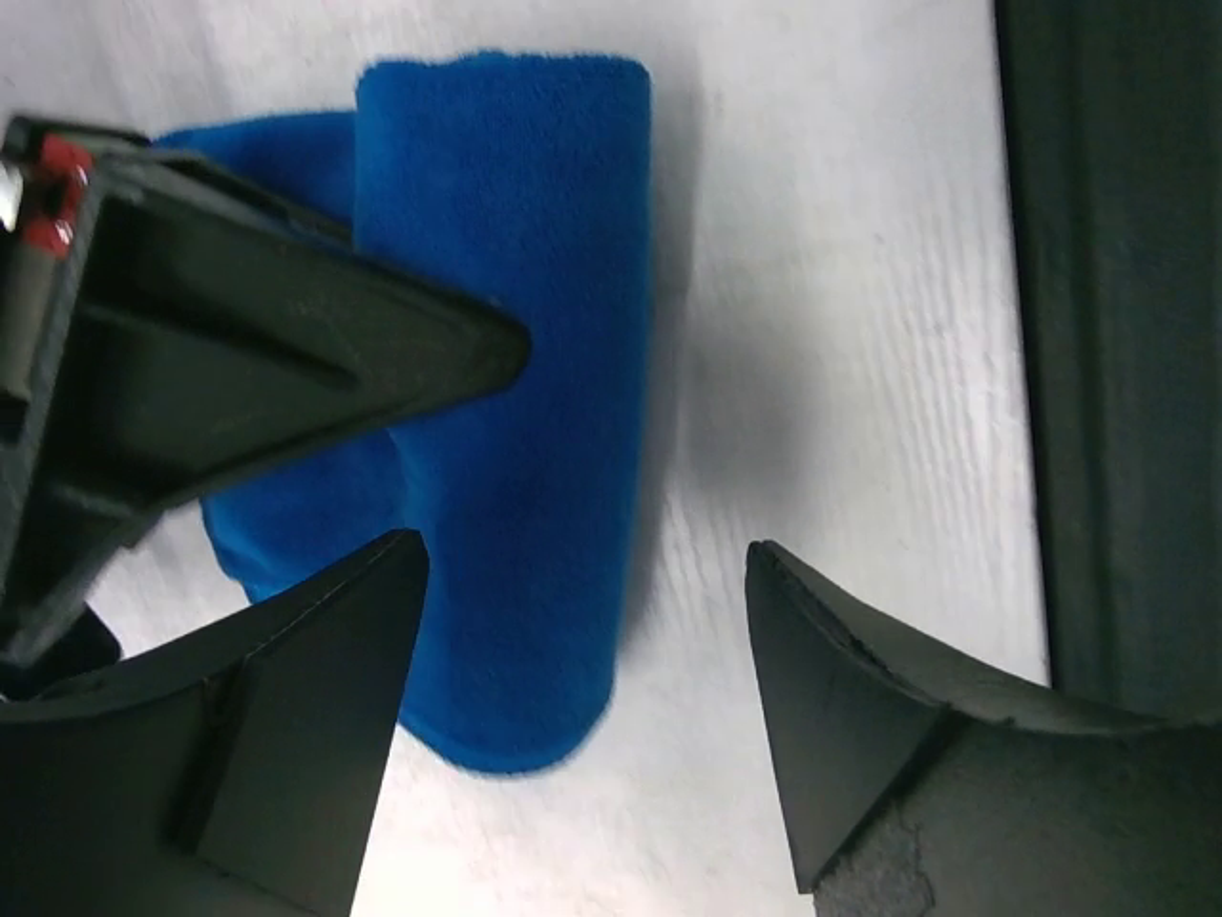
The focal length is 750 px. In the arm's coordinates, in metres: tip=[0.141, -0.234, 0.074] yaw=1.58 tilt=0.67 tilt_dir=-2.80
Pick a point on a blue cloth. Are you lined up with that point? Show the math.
Blue cloth: pixel (489, 172)
Spot straight below the gripper: (619, 508)
Offset right in the picture: about -0.023 m
Offset up in the picture: about 0.073 m
Picture right, in the arm's axes = (cos(yaw), sin(yaw)) = (cos(1.58), sin(1.58)) = (-0.009, 1.000)
Picture up, in the arm's axes = (-sin(yaw), cos(yaw)) = (-1.000, -0.009)
Move = offset right * picture right + offset up * picture up = -0.023 * (-0.009, 1.000) + 0.073 * (-1.000, -0.009) = (-0.073, -0.024) m
New position = tip + move = (0.141, -0.234) + (-0.073, -0.024) = (0.068, -0.258) m
Length of the move = sqrt((-0.073)^2 + (-0.024)^2) = 0.077 m
Lined up (within 0.02 m)? 0.077 >= 0.02, so no
